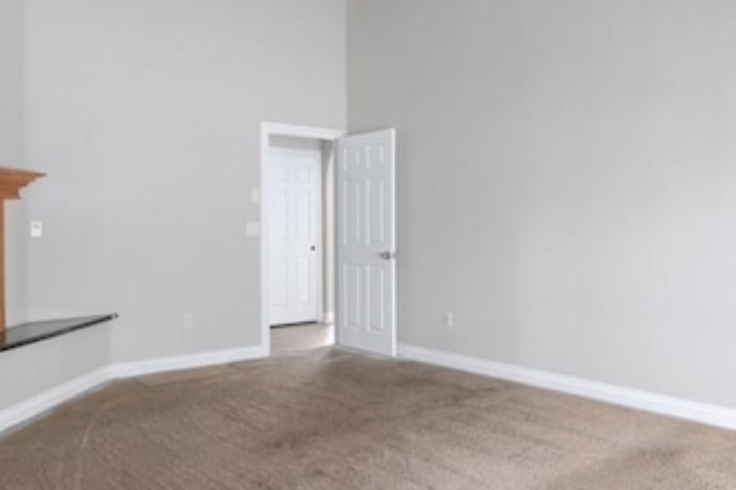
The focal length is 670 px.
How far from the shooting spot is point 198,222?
547 centimetres

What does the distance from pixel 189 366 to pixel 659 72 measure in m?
4.11

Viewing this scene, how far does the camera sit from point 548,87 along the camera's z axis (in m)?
4.88

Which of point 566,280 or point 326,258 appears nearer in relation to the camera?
point 566,280

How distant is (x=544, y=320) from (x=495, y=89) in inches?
71.4

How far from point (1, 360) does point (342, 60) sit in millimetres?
3847

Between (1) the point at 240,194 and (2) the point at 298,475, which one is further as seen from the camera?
(1) the point at 240,194

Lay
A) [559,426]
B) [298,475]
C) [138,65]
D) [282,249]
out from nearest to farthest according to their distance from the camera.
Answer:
[298,475] → [559,426] → [138,65] → [282,249]

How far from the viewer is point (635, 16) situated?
14.4 feet

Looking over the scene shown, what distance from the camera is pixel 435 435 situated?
3942 mm

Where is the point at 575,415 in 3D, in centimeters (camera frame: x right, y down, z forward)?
(134, 109, 431)

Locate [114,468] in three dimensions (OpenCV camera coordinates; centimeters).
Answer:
(-128, 113, 345)

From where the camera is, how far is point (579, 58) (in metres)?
4.70

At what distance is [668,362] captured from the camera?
4326 millimetres

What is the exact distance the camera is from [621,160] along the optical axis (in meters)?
4.51

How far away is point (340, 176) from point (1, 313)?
124 inches

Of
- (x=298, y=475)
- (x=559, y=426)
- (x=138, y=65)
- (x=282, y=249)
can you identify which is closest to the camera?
(x=298, y=475)

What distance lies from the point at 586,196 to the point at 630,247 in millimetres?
476

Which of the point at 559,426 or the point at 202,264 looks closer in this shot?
the point at 559,426

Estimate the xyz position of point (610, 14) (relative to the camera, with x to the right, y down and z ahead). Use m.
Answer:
(1.66, -1.58, 4.52)

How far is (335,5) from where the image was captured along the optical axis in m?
6.23

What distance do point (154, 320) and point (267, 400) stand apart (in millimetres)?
1243

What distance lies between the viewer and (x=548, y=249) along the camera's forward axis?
4.91m
